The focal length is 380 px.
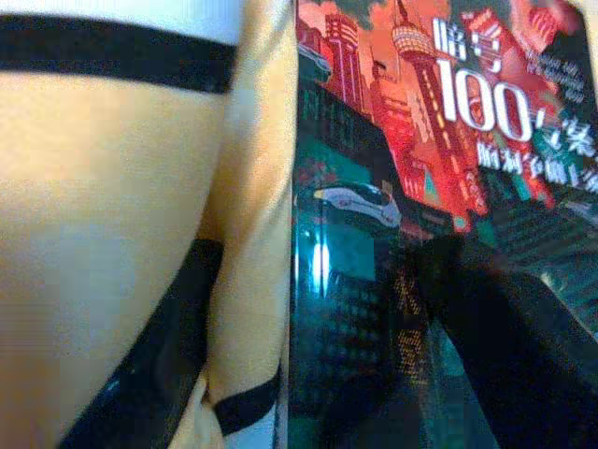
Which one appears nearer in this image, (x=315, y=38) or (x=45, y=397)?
(x=45, y=397)

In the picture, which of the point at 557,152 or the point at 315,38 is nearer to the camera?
the point at 315,38

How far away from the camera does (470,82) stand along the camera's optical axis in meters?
0.134

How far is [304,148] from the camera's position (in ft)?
0.321

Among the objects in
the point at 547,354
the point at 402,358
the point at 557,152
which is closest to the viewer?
the point at 547,354

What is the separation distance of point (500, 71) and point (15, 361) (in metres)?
0.168

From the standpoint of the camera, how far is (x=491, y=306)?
70 mm

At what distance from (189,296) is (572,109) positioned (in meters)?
0.165

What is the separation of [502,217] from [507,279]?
61 millimetres

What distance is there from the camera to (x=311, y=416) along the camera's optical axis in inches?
3.12

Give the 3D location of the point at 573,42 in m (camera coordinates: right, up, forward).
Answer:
(0.118, 0.079, 0.166)

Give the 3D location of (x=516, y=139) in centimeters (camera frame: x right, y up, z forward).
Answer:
(7.6, 3.0, 13.5)

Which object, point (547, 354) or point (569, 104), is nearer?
point (547, 354)

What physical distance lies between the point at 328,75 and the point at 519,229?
0.079 meters

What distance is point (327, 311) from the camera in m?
0.087

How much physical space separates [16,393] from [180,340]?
0.032m

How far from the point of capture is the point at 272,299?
0.075m

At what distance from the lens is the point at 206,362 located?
0.075 m

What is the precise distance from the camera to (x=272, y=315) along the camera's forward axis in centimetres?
7.5

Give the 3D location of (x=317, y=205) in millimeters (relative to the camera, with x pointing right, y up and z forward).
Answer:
(3, 4, 94)

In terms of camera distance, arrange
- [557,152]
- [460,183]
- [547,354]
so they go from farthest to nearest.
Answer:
[557,152] > [460,183] > [547,354]

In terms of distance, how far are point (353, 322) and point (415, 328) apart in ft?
0.061

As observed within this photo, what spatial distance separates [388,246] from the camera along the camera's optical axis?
0.101 metres
